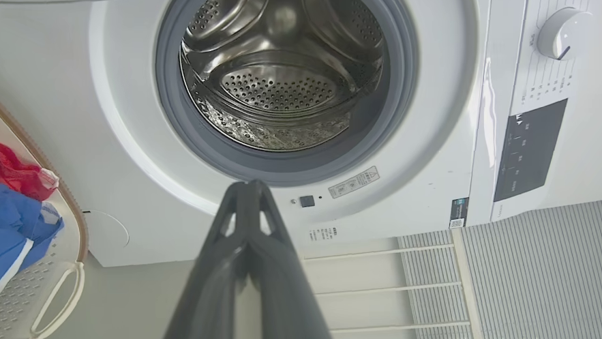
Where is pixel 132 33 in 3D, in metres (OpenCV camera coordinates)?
(-0.215, -0.175, 0.402)

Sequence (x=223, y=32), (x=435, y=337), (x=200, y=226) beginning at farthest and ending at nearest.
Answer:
1. (x=435, y=337)
2. (x=223, y=32)
3. (x=200, y=226)

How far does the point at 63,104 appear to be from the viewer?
436mm

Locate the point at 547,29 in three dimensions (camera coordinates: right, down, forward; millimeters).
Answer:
(281, -161, 404)

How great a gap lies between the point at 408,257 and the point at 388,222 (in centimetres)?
171.1

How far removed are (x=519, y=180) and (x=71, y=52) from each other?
67.2 centimetres

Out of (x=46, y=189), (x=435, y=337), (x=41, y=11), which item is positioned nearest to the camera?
(x=41, y=11)

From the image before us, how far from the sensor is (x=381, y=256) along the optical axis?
86.75 inches

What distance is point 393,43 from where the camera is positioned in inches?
16.40

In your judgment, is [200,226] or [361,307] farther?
[361,307]

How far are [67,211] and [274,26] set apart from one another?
1.887ft

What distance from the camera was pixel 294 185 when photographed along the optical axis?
1.830ft

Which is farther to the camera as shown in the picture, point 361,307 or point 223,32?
point 361,307

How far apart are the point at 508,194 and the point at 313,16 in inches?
20.62

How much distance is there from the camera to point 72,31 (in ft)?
1.244

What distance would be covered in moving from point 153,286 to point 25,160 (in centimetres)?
57.4

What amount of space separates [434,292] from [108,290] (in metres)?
1.882

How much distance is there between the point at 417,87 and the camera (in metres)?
0.452

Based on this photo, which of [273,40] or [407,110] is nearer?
[407,110]

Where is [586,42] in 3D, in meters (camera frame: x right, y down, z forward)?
(0.338, -0.151, 0.419)

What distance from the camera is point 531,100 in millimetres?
467

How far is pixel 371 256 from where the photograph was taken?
2.190 meters

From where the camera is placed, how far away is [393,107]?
468 mm
